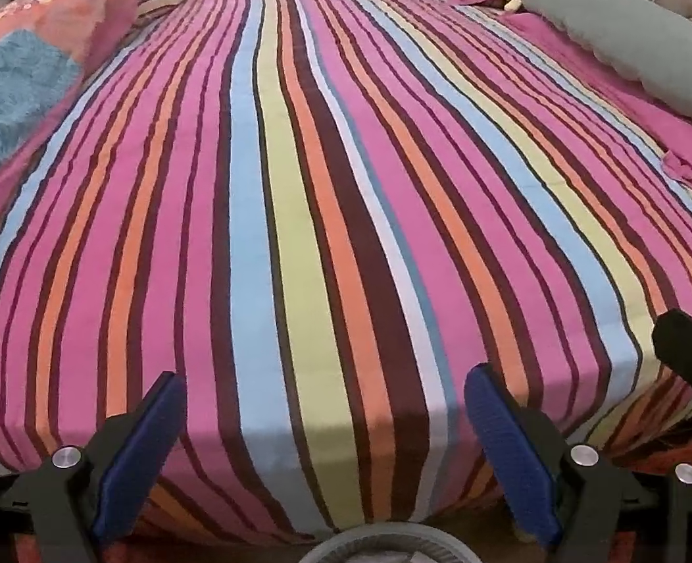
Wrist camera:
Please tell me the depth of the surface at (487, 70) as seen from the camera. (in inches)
22.2 inches
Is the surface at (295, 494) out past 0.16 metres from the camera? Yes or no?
Yes
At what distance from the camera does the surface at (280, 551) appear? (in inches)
21.9 inches
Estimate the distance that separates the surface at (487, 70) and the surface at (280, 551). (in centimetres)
85.2 centimetres
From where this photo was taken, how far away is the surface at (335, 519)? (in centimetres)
32.9 centimetres
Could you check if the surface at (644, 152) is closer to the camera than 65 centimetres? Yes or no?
Yes
